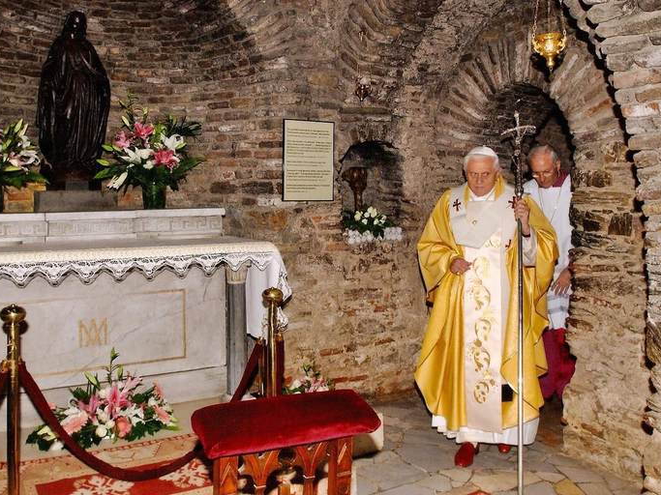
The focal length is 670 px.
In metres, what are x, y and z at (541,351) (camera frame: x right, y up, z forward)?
(1.67, -0.83, 5.33)

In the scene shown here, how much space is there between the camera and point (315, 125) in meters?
6.17

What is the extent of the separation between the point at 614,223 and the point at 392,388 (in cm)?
294

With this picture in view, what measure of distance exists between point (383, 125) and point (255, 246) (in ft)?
6.77

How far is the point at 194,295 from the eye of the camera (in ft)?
19.2

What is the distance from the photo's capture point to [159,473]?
4.11m

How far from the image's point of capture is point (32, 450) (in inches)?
194

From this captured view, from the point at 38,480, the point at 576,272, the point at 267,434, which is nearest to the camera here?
the point at 267,434

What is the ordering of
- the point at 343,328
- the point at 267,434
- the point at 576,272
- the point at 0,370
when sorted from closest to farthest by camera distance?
1. the point at 267,434
2. the point at 0,370
3. the point at 576,272
4. the point at 343,328

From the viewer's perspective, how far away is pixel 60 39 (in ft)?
19.4

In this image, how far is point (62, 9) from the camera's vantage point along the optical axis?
20.9 ft

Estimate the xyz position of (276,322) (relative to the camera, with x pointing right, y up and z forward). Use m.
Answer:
(-0.37, -0.51, 4.53)

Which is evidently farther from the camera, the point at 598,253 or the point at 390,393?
the point at 390,393

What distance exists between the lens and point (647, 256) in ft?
14.1

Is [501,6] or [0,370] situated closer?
[0,370]

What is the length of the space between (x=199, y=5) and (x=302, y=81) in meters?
1.14

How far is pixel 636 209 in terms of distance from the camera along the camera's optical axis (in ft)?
16.3

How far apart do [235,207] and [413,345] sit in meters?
2.39

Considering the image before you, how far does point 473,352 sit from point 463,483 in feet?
3.23

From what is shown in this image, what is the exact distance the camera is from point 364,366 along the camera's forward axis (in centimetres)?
677

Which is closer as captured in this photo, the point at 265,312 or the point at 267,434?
the point at 267,434

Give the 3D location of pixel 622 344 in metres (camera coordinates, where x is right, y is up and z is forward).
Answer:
(2.19, -0.73, 5.05)

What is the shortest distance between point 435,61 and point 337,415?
4429 millimetres
